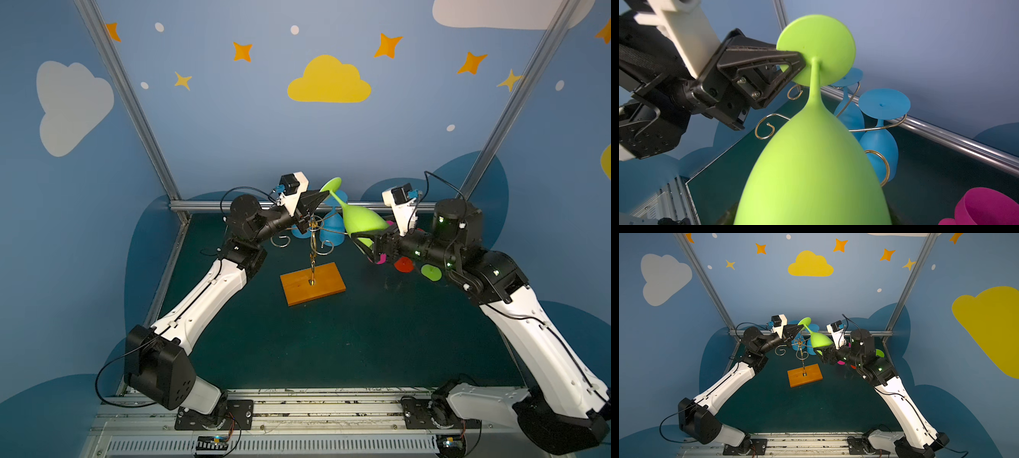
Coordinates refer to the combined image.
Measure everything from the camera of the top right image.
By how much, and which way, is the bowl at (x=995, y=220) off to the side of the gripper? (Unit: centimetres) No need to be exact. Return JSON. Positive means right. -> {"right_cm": 37}
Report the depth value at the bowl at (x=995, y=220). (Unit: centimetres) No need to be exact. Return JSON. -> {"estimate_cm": 31}
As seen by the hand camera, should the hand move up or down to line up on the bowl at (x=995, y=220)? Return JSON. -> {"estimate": "down"}
